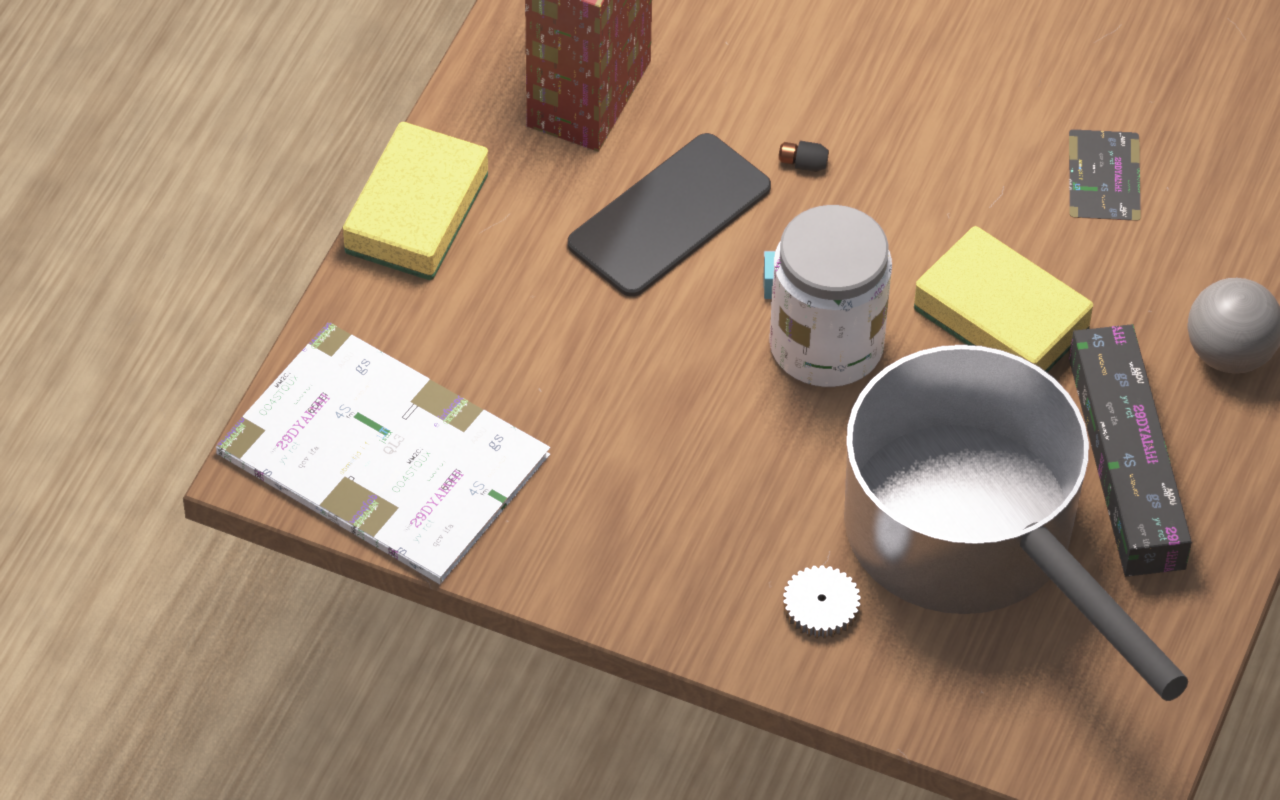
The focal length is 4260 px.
what is distance of the pot at column 978, row 493 to the camera
In m, please. Digits only. Answer: 3.09
The box at column 1129, row 451: more than 2 metres from the lens or not? Reply YES or NO. Answer: YES.
Work out how far the sponge at column 1001, row 301 is from the camera's viewpoint. In m, please. Digits only. Answer: 3.15
How far is point column 628, row 26 from where the picture was taken (m)? Digits only. Answer: 3.23
